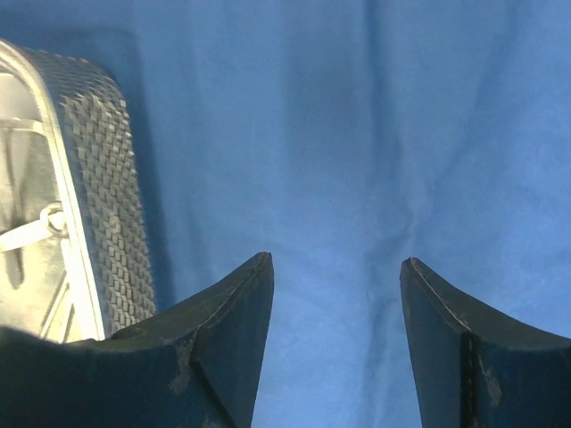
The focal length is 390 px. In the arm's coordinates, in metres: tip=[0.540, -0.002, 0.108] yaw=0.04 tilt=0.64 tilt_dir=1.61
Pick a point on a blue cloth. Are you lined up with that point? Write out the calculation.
Blue cloth: at (485, 137)
Spot straight below the gripper: (337, 215)
Error right in the picture ≈ 0.084 m
Error up in the picture ≈ 0.047 m
Picture right, in the arm's axes = (cos(yaw), sin(yaw)) = (cos(0.04), sin(0.04)) = (0.999, 0.040)
Picture up, in the arm's axes = (-sin(yaw), cos(yaw)) = (-0.040, 0.999)
Move = error right × picture right + error up × picture up = 0.084 × (0.999, 0.040) + 0.047 × (-0.040, 0.999) = (0.082, 0.050) m
New position = tip + move = (0.540, -0.002) + (0.082, 0.050) = (0.622, 0.048) m
Distance to move = √(0.082² + 0.050²) = 0.096 m
Lined up (within 0.02 m)? 0.096 ≥ 0.02, so no
